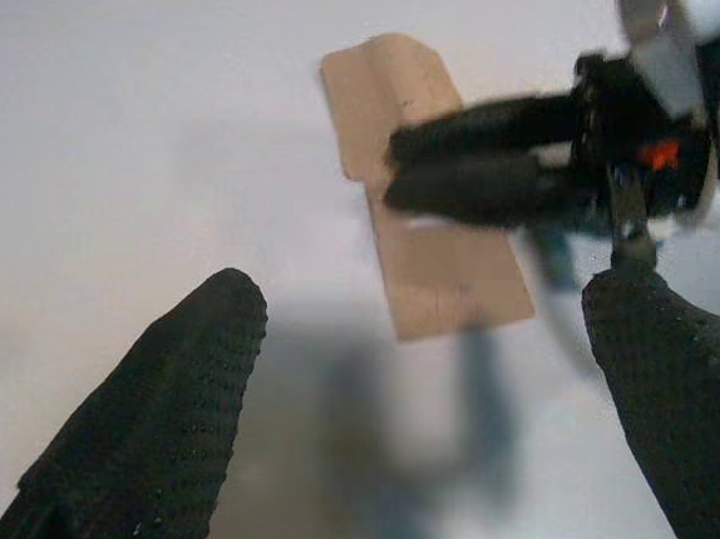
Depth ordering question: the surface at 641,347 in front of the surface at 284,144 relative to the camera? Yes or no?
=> Yes
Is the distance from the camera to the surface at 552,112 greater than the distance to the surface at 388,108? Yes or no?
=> No
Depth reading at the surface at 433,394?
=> Roughly 171 mm.
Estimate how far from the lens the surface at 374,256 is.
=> Somewhere near 199 mm.
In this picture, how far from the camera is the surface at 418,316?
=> Looks like 186 mm.
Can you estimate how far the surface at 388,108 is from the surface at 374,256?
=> It's about 79 mm.
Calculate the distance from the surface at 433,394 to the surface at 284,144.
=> That's roughly 130 mm.
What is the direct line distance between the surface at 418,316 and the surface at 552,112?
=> About 90 mm, straight-line.
